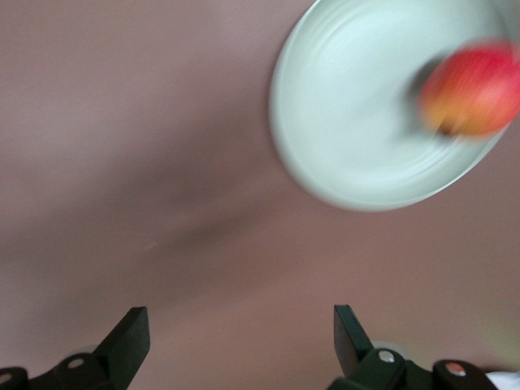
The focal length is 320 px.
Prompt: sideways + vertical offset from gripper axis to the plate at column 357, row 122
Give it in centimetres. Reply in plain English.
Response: The in-plane displacement from the gripper axis to the plate at column 357, row 122 amounts to 10.7 centimeters right and 11.5 centimeters up.

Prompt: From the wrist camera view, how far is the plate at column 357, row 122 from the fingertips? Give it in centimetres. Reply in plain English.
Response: Straight-line range from the fingertips to the plate: 22.6 centimeters.

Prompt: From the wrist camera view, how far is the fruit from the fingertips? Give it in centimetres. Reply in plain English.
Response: Straight-line range from the fingertips to the fruit: 25.1 centimeters.

